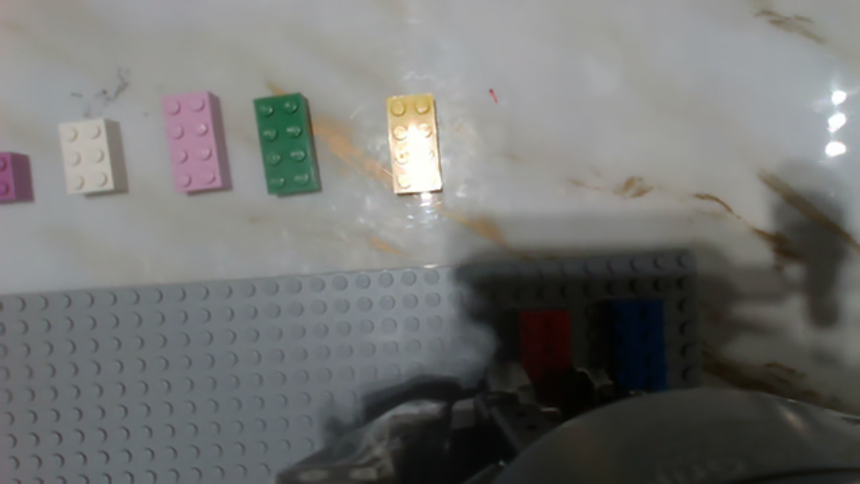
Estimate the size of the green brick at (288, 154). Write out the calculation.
Actual size ≈ 3.2 cm
Edge pixels: (279, 95), (294, 192)
Size in the image = √((294 − 279)² + (192 − 95)²) = 98 px
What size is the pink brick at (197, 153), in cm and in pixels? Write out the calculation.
Actual size ≈ 3.2 cm
Edge pixels: (189, 94), (203, 190)
Size in the image = √((203 − 189)² + (190 − 94)²) = 97 px
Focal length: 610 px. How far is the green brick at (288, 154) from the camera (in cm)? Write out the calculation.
Distance = focal length × actual size ÷ size in the image = 610 × 3.2 ÷ 98 = 19.9 cm
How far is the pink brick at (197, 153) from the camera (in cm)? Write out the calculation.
Distance = focal length × actual size ÷ size in the image = 610 × 3.2 ÷ 97 = 20.1 cm
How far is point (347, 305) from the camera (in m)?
0.212
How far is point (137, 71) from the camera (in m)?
0.212
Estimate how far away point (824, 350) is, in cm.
21.5
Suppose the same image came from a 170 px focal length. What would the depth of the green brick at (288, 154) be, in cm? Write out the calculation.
Distance = focal length × actual size ÷ size in the image = 170 × 3.2 ÷ 98 = 5.6 cm
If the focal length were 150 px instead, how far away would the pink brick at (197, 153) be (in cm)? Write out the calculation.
Distance = focal length × actual size ÷ size in the image = 150 × 3.2 ÷ 97 = 4.9 cm
